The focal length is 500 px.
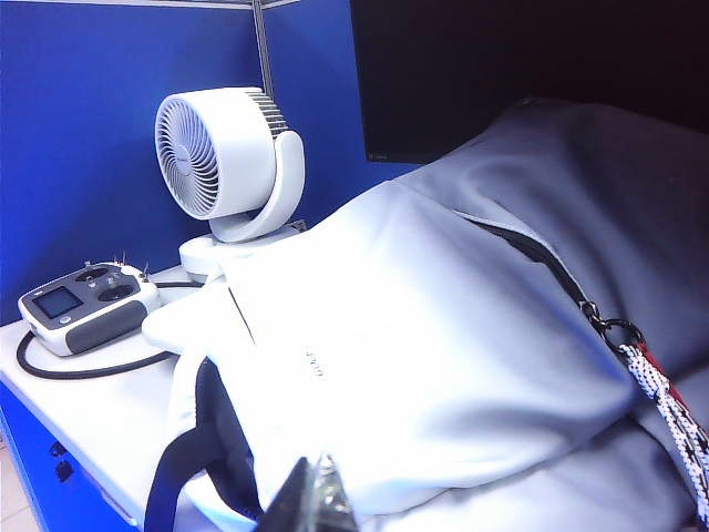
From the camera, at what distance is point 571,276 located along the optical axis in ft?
0.974

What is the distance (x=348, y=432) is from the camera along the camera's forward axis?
28.2 cm

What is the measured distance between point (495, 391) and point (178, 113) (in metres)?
0.669

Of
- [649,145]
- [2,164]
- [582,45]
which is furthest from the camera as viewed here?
[2,164]

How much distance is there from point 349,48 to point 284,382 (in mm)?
713

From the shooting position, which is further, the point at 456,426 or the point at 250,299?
the point at 250,299

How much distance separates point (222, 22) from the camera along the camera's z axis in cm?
91.8

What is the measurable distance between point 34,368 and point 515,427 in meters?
0.588

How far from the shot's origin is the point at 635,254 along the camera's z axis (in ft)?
0.987

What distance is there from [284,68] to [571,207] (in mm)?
802

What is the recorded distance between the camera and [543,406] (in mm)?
269

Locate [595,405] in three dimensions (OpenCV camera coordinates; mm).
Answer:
(121, 73, 262)

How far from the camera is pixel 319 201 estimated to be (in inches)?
41.28

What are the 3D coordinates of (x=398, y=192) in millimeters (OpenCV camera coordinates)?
(31, -60, 416)

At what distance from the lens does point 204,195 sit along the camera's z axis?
2.605 ft

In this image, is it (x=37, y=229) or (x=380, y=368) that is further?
(x=37, y=229)

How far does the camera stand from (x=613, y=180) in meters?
0.341

